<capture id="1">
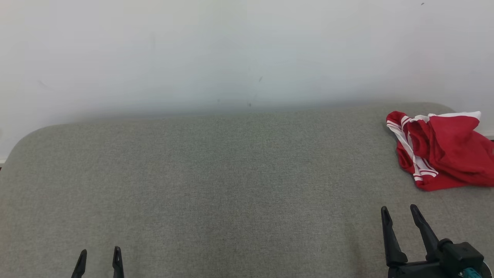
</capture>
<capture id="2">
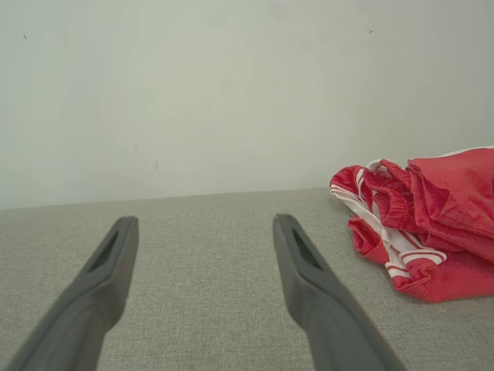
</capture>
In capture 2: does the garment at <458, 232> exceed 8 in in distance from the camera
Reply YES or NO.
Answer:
YES.
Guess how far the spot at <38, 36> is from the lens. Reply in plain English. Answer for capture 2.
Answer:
Roughly 21.8 in from the viewpoint.
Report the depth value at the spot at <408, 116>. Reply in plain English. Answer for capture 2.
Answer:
Its depth is about 24.5 in.
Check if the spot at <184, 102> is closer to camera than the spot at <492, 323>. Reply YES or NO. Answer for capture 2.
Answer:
NO.
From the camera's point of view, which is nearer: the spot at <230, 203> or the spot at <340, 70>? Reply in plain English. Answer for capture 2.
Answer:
The spot at <230, 203> is closer.
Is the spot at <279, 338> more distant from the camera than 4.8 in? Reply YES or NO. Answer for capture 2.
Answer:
YES.
